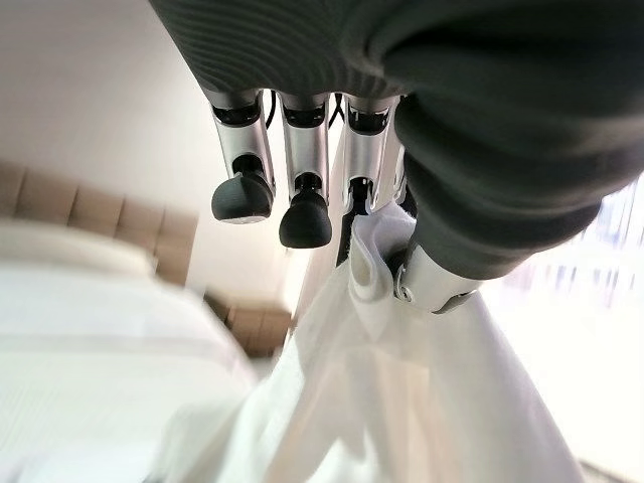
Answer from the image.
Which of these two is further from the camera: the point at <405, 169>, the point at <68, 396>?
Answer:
The point at <68, 396>
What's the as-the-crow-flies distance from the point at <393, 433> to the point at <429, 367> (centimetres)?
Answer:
2.5 cm
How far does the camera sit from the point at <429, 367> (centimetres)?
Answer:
10.3 cm
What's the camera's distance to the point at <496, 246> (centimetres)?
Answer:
6.9 cm
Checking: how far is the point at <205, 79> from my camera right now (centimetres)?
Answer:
7.7 cm
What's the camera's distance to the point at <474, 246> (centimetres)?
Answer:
7.2 cm
